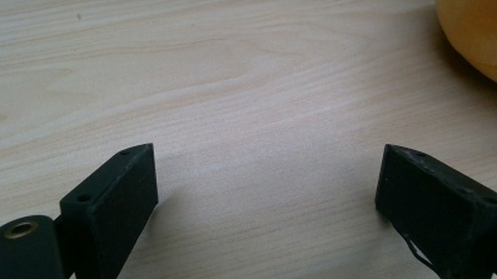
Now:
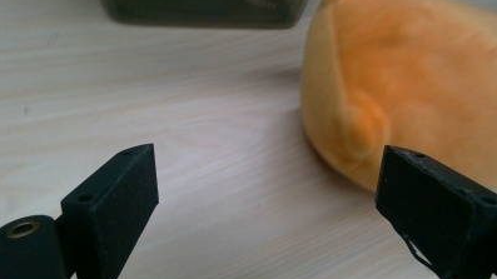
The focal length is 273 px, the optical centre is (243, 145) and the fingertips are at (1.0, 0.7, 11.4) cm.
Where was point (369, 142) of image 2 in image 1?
out of view
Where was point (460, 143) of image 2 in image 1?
out of view
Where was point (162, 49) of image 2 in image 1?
out of view
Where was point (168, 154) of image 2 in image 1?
[236, 61]
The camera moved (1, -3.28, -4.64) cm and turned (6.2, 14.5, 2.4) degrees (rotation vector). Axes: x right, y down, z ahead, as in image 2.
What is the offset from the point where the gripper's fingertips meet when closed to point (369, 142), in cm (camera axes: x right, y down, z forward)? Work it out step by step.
In image 1: out of view, so can't triangulate
Depth by eye ≈ 14.5 cm
Right of the camera = (x − centre x) × depth ÷ focal length = (369 − 243) × 14.5 ÷ 273 = 6.7 cm
Down from the camera = (y − centre y) × depth ÷ focal length = (142 − 145) × 14.5 ÷ 273 = -0.2 cm
From the fingertips = (right, down, depth) − fingertips = (6.7, -0.2, 14.5) − (1.0, 0.7, 11.4) = (5.7, -0.9, 3.1) cm
If I closed now, would that point be between the fingertips? no
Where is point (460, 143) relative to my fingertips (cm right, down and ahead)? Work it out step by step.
In image 1: out of view, so can't triangulate
Depth by eye ≈ 14.4 cm
Right of the camera ≈ 11.6 cm
Down from the camera ≈ -0.1 cm
From the fingertips = (right, down, depth) − fingertips = (11.6, -0.1, 14.4) − (1.0, 0.7, 11.4) = (10.6, -0.8, 3.0) cm
If I closed now, would that point be between the fingertips? no
